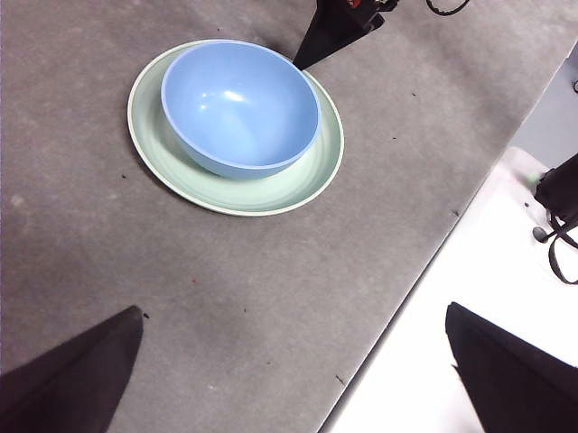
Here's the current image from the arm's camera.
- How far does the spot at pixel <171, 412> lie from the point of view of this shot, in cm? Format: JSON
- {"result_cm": 28.4}
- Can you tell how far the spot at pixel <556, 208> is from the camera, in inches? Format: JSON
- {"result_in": 18.1}
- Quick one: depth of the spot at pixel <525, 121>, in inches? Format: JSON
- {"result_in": 21.0}
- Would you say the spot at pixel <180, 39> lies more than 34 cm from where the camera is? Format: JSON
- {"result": true}
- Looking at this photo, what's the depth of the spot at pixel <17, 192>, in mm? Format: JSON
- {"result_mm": 321}
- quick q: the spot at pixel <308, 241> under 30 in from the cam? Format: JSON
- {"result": true}
